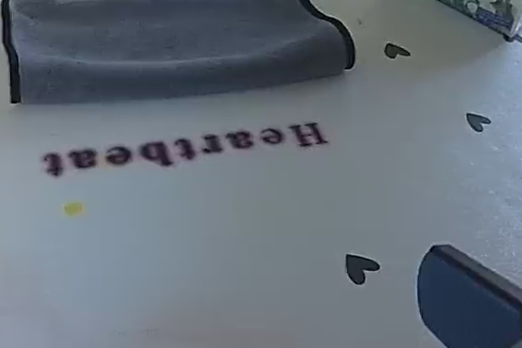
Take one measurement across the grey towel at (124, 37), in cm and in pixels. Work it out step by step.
True span ≈ 29.9 cm
Edge pixels: (5, 47), (336, 20)
Span in pixels = √((336 - 5)² + (47 - 20)²) = 332 px
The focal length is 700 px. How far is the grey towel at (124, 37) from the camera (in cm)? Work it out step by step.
Depth = focal length · true span / span in pixels = 700 · 29.9 / 332 = 63.0 cm
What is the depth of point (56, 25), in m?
0.626
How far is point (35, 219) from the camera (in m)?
0.460
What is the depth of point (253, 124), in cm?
56.1
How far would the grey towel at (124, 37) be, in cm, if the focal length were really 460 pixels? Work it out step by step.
Depth = focal length · true span / span in pixels = 460 · 29.9 / 332 = 41.4 cm
